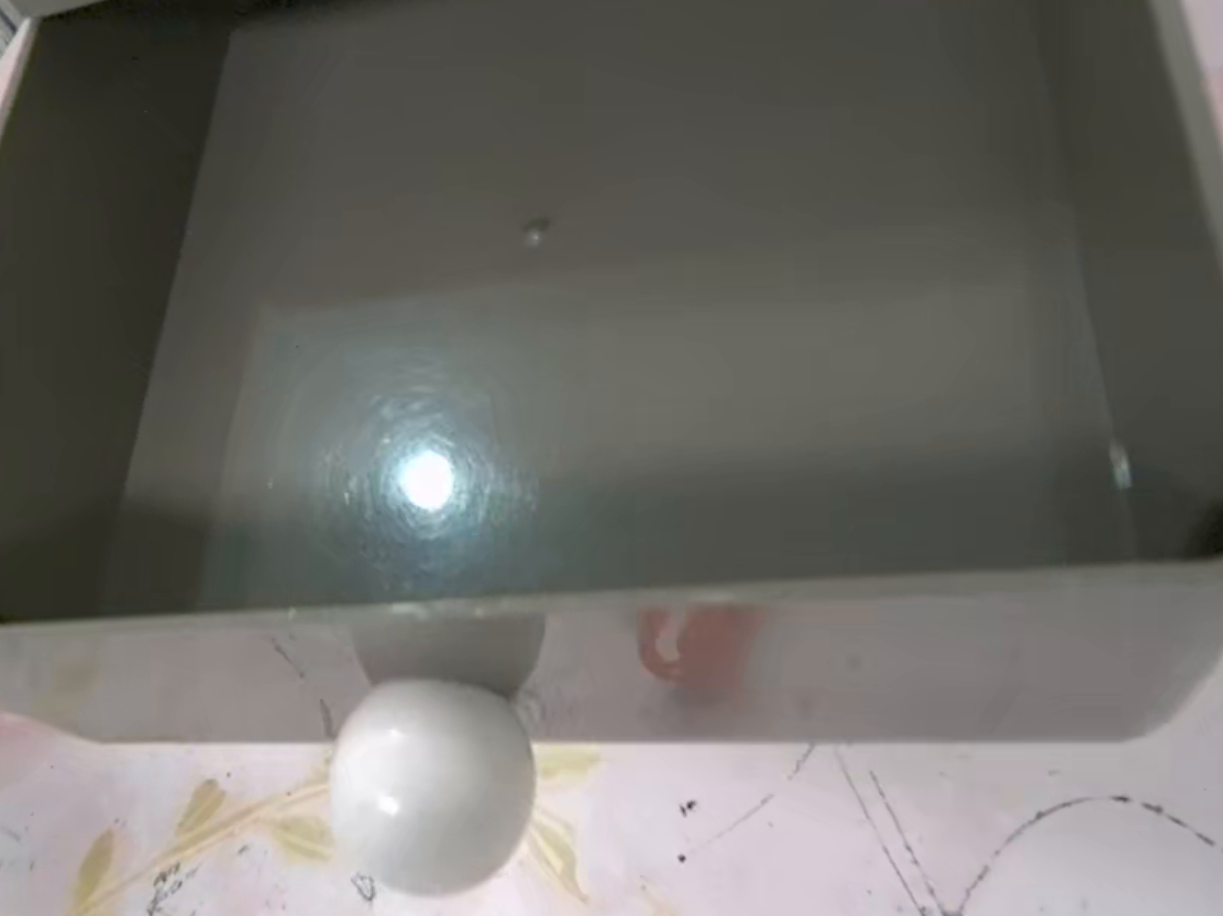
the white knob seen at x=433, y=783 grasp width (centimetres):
2.8
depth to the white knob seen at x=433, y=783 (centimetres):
13.3
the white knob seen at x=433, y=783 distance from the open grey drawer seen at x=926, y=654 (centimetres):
6.2
